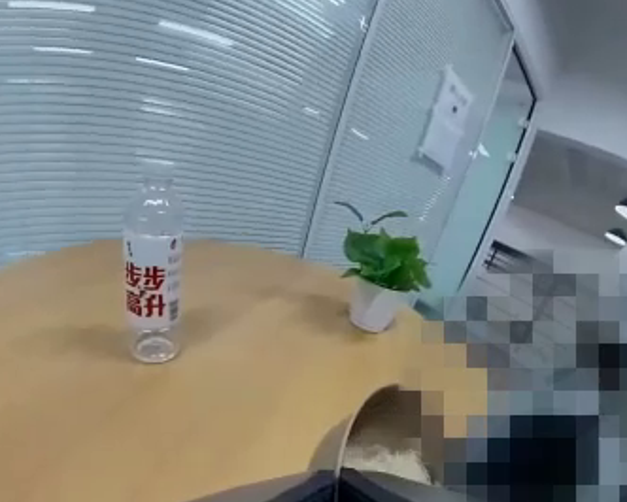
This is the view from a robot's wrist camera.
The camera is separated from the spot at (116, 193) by 69 cm.
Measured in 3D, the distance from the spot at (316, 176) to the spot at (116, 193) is 66 cm.
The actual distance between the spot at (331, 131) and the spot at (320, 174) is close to 16 cm.
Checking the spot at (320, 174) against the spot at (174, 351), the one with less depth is the spot at (174, 351).
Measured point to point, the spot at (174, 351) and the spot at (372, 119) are 114 cm apart.
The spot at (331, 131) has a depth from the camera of 106 cm.
